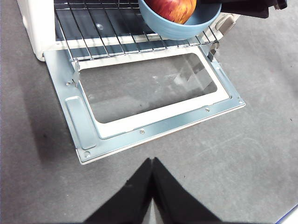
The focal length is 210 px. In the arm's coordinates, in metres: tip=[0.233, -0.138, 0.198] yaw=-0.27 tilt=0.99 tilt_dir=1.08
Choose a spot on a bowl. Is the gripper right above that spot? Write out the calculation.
Bowl: pixel (179, 28)
Spot straight below the gripper: (110, 213)
Gap right in the picture: about 0.051 m
Gap up in the picture: about 0.206 m
Picture right, in the arm's axes = (cos(yaw), sin(yaw)) = (cos(-0.27), sin(-0.27)) = (0.964, -0.267)
Picture up, in the arm's axes = (-sin(yaw), cos(yaw)) = (0.267, 0.964)
Move = gap right * picture right + gap up * picture up = 0.051 * (0.964, -0.267) + 0.206 * (0.267, 0.964) = (0.104, 0.185) m
Goal = tip + move = (0.233, -0.138) + (0.104, 0.185) = (0.337, 0.047) m
Distance to move = sqrt(0.104^2 + 0.185^2) = 0.212 m
Lined up (within 0.02 m)? 0.212 >= 0.02, so no
